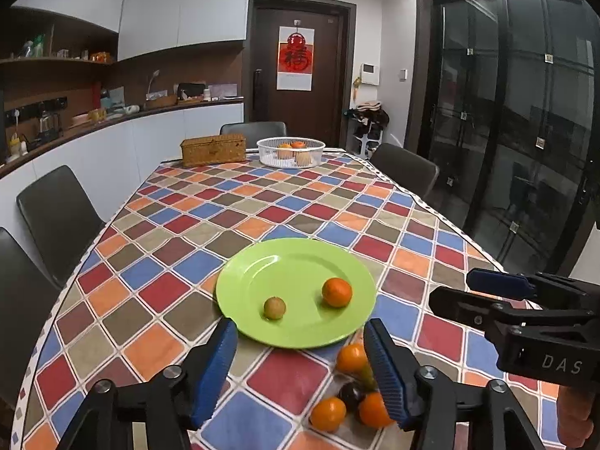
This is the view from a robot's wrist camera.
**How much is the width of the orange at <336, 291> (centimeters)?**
Best guess: 3.9 cm.

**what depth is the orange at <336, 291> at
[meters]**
It's 0.321 m away.

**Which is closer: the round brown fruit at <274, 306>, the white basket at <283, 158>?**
The round brown fruit sits closer.

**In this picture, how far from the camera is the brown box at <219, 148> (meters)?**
Roughly 0.880 m from the viewpoint.

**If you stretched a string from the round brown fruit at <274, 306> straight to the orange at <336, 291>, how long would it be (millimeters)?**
Just about 81 mm.

